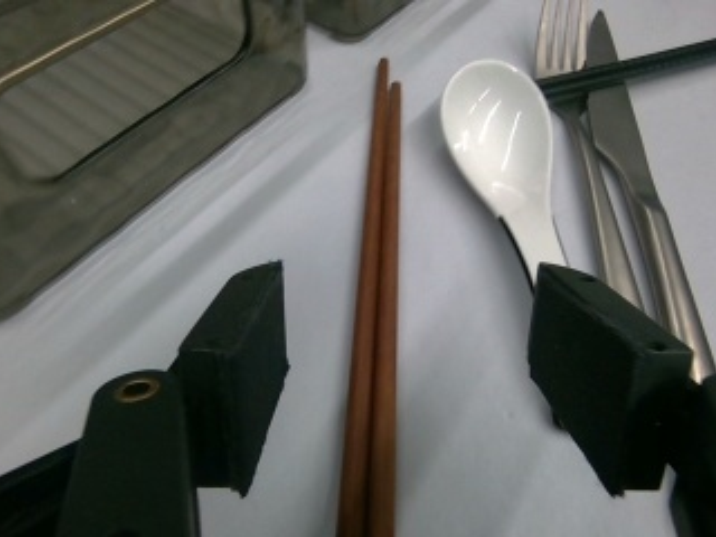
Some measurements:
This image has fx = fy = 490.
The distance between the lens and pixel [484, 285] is 6 inches.
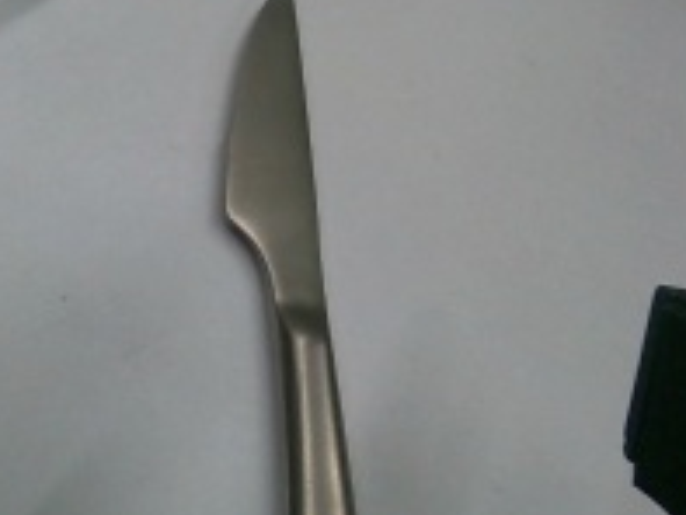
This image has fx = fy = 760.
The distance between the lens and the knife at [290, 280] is 6 inches.
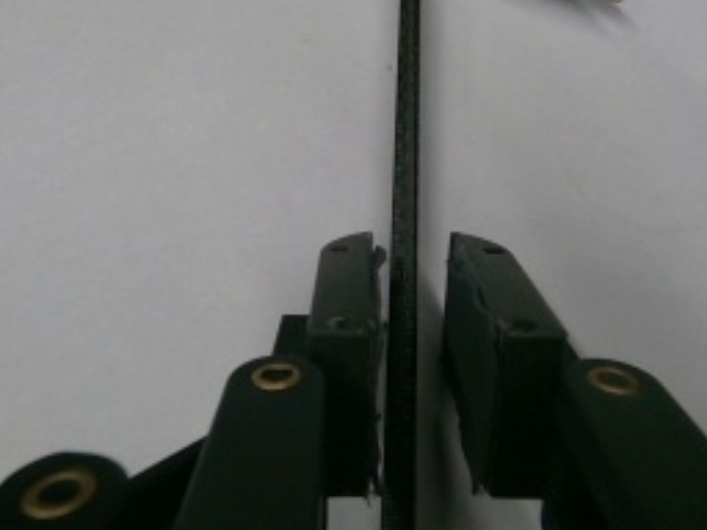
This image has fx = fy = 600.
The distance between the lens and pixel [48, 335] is 5 inches.
